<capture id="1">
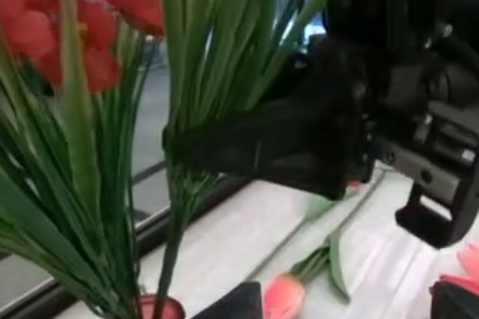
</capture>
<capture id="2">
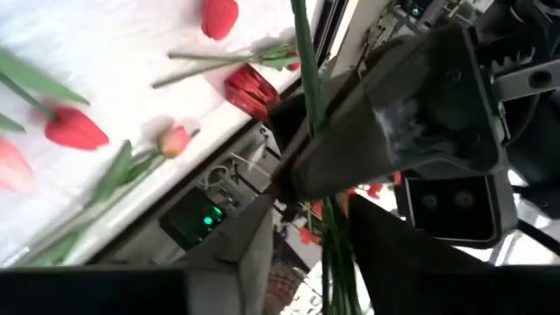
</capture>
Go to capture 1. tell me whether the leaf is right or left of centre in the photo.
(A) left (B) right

B

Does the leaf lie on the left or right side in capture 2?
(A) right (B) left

B

